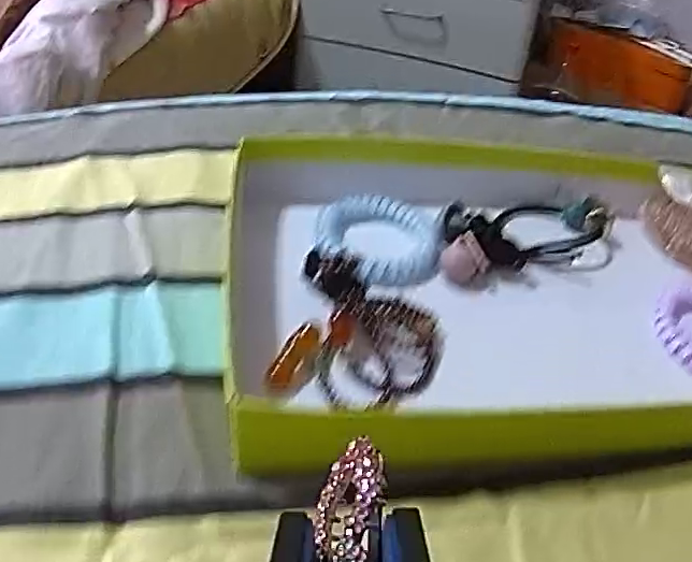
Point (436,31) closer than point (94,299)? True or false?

false

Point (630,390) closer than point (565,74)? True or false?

true

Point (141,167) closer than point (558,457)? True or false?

false

